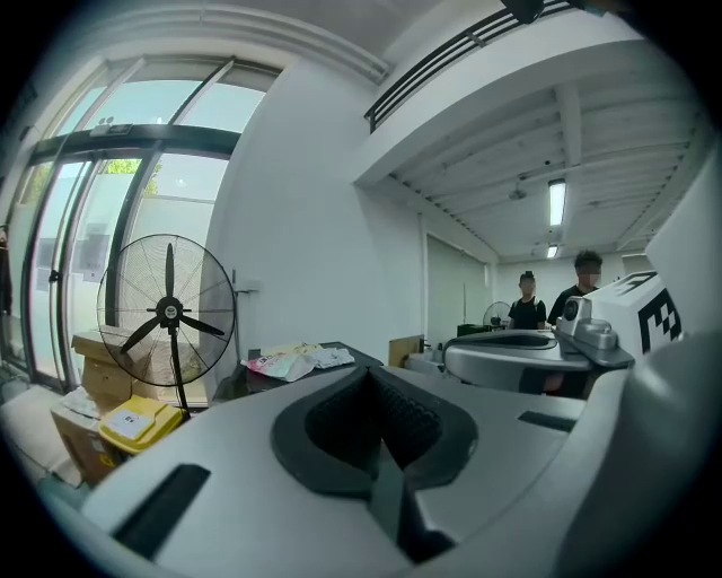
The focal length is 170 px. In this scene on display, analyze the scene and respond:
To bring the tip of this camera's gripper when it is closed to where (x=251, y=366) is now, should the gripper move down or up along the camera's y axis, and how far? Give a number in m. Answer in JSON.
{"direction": "down", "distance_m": 0.275}

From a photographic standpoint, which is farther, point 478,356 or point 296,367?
point 296,367

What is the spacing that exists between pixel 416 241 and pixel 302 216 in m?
1.487

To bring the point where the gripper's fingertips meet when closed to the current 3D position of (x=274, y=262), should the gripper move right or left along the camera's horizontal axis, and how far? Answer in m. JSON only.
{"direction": "left", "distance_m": 0.639}

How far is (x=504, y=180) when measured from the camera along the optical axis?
1444 millimetres

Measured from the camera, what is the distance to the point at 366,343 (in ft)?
5.226

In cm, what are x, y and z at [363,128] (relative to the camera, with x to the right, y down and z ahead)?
(2.7, -200.3, 169.3)

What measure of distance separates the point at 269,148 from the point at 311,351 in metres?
1.615

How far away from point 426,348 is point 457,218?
224.5cm

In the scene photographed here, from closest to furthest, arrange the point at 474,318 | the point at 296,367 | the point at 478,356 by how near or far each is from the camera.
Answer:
1. the point at 478,356
2. the point at 296,367
3. the point at 474,318

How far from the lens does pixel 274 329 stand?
1.132m

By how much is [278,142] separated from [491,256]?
532.9cm

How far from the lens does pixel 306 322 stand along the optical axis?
126.9 cm

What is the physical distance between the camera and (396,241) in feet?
6.274

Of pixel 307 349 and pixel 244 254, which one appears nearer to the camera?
pixel 307 349

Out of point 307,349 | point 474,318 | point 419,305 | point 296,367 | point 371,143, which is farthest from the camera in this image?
point 474,318

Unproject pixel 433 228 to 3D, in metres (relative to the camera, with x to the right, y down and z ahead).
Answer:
(1.132, -0.913, 2.490)

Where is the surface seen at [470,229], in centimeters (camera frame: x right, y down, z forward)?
(221.3, -115.4, 302.1)

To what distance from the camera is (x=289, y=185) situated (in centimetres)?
121.2

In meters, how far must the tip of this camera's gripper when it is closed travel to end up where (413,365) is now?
1.928

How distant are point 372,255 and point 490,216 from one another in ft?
7.594

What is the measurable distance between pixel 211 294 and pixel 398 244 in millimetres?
1806

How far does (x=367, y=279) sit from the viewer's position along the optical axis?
163.3cm

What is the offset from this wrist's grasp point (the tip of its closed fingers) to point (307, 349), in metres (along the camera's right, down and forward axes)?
(-0.299, 0.284, 0.753)

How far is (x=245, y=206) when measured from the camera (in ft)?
3.367

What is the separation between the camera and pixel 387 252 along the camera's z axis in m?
1.817

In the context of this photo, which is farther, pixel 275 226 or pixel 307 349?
pixel 275 226
